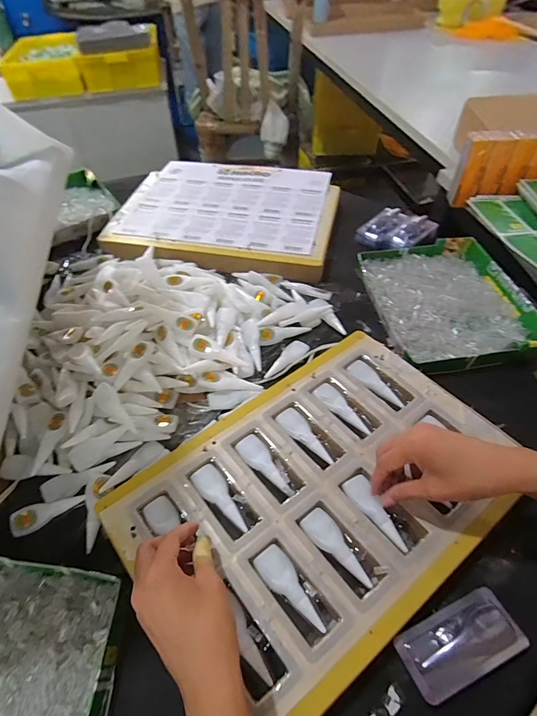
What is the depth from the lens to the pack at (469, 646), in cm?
33.6
